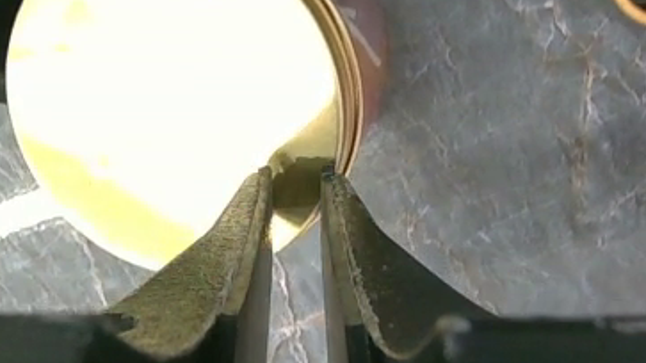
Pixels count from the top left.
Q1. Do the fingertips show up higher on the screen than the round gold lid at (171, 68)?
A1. No

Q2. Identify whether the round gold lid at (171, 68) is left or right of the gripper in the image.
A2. Left

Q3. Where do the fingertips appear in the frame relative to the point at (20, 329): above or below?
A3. Above

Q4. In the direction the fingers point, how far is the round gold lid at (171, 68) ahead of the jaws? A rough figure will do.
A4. 2 cm

